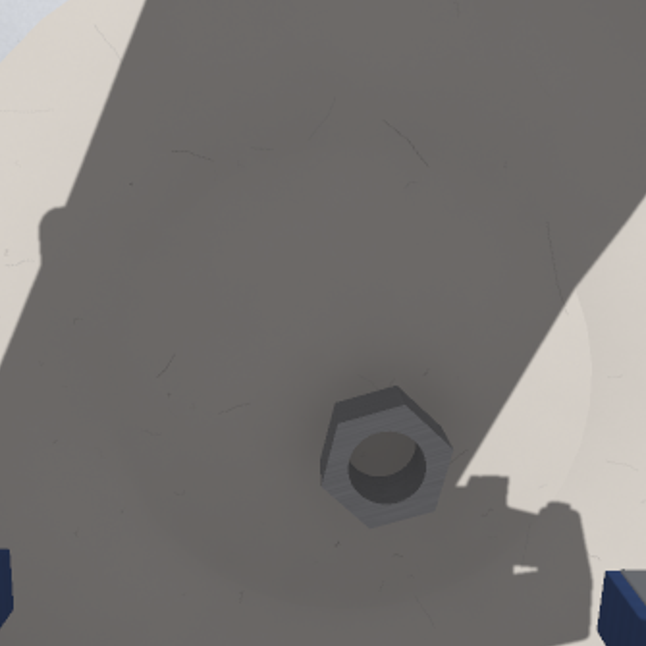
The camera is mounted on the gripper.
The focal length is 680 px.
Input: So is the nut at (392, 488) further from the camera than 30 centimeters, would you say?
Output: No.
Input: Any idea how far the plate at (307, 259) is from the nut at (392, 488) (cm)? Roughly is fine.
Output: 6 centimeters.
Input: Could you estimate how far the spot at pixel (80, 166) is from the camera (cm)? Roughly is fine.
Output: 14 centimeters.
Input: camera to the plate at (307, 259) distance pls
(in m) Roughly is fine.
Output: 0.15 meters.
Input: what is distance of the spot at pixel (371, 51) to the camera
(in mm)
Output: 133 millimeters.
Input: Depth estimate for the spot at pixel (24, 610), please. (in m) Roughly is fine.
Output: 0.15 meters.
